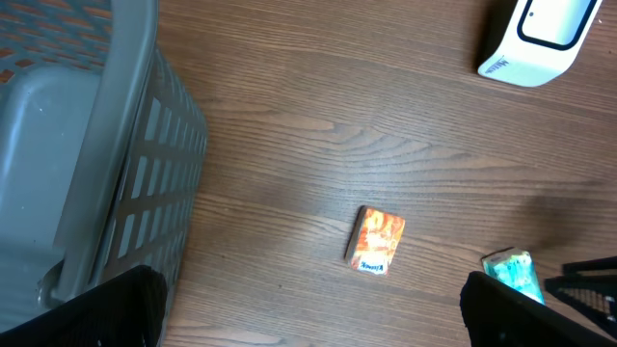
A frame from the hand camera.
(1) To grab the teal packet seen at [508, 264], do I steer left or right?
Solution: right
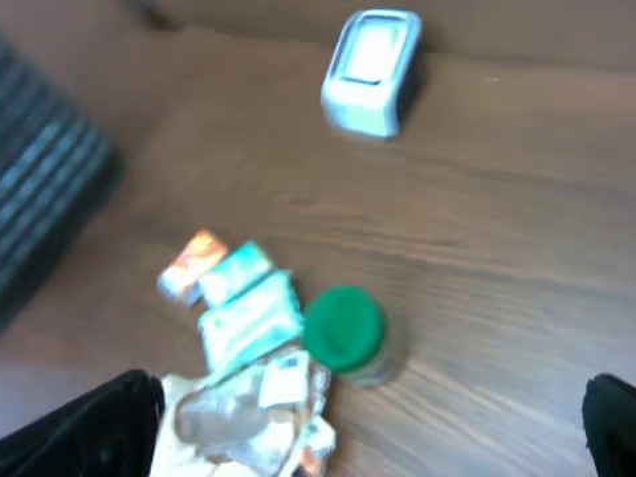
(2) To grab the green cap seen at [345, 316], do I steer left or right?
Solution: left
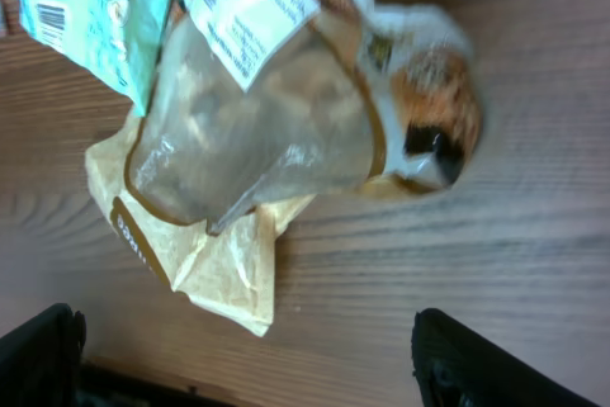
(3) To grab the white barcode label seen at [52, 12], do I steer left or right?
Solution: left
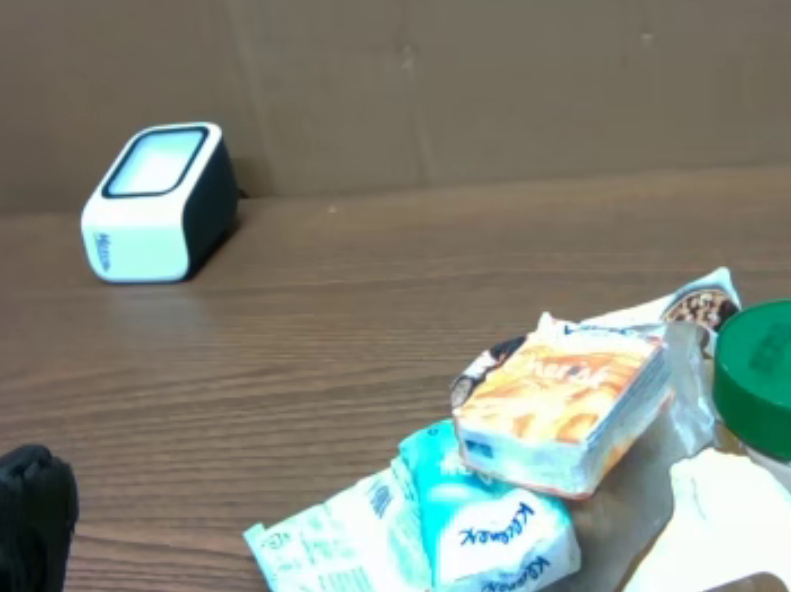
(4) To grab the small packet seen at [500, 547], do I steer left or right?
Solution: right
